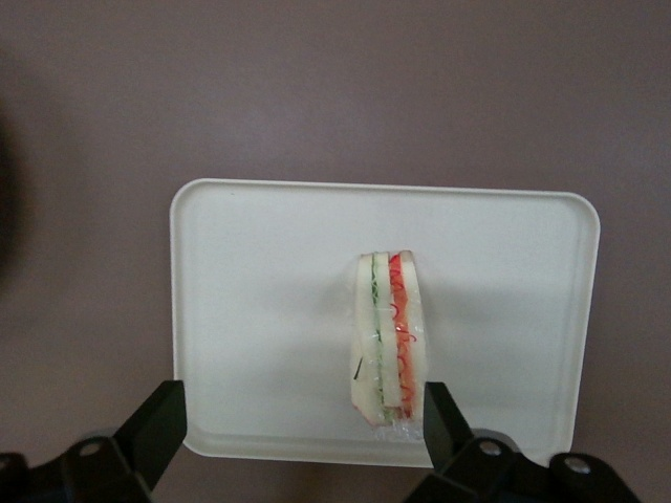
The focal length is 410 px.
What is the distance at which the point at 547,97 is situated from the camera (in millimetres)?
342

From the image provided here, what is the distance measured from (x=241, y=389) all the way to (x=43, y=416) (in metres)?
0.203

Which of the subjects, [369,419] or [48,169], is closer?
[369,419]

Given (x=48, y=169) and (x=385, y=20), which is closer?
(x=385, y=20)

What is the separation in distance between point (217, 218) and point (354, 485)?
0.953 ft

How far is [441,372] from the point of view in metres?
0.377

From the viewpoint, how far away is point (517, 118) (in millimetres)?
345

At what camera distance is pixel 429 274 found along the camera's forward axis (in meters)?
0.365

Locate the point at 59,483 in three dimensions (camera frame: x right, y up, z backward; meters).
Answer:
(-0.066, -0.054, -0.096)

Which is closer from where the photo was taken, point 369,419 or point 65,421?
point 369,419

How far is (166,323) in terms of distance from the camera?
0.383 m

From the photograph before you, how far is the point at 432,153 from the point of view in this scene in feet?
1.154

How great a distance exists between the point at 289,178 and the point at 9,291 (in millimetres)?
289

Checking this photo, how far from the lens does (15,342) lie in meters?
0.391

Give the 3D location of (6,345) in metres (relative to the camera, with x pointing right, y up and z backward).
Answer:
(-0.321, -0.086, -0.392)

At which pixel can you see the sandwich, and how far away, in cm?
[385, 335], 31.3 cm

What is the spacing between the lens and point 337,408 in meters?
0.386

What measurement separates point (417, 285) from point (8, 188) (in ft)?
1.243
